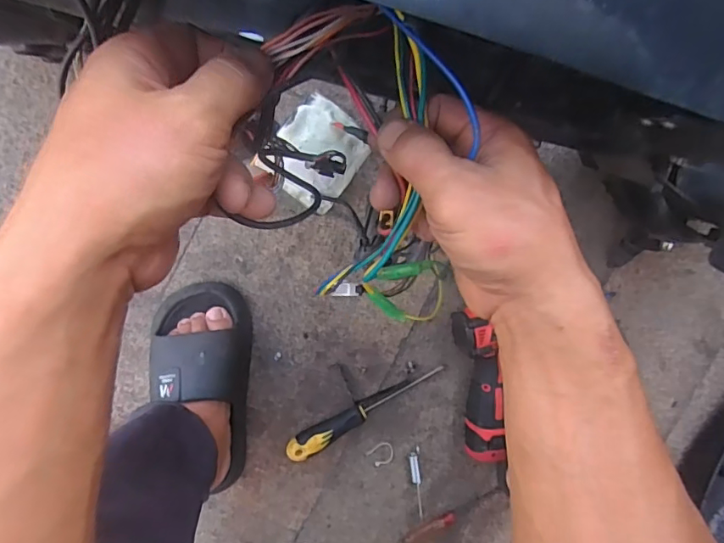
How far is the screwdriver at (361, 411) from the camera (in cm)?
66.2
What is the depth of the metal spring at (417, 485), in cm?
69.0
